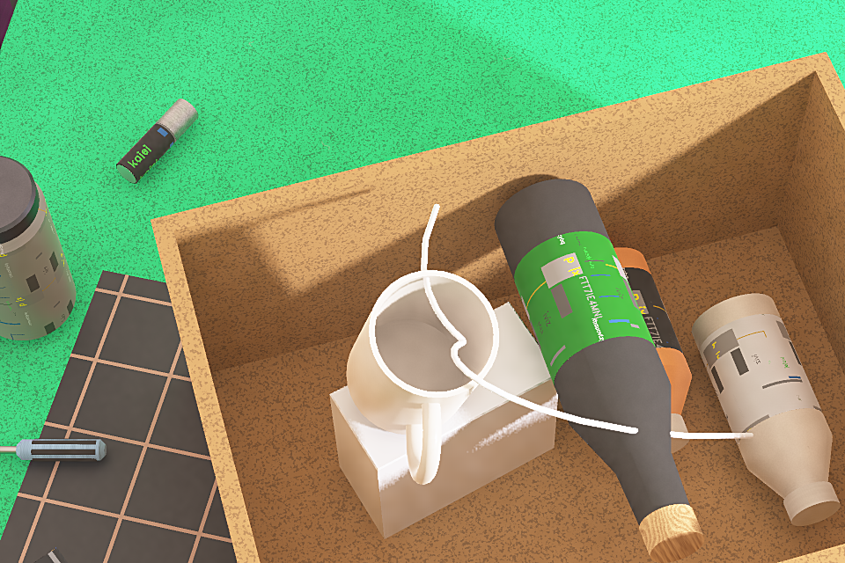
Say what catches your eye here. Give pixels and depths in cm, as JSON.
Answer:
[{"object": "screwdriver", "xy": [58, 449], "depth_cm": 118.9}, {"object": "mug", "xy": [421, 361], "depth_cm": 109.9}]

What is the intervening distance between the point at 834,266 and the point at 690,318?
0.103 m

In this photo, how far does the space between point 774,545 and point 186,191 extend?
44.7 cm

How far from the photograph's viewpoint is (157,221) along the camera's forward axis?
3.559ft

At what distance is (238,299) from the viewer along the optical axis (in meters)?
1.161

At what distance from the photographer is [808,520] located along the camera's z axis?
1143 mm

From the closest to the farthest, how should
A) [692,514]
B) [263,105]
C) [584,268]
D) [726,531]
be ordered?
[692,514], [584,268], [726,531], [263,105]

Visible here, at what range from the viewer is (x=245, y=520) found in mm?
991

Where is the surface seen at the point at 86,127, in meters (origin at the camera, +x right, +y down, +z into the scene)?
(-0.228, -0.104, 1.328)

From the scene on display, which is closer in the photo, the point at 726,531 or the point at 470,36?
the point at 726,531

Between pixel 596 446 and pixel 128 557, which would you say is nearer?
pixel 596 446

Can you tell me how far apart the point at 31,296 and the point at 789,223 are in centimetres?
47.7

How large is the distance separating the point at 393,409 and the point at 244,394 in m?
0.195

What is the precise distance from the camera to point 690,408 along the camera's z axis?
47.40 inches

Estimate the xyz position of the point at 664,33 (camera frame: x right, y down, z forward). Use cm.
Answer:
(16.8, -17.2, 135.7)

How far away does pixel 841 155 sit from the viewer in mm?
1121

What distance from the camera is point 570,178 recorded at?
45.30 inches

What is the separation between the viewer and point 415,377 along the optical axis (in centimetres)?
109.6
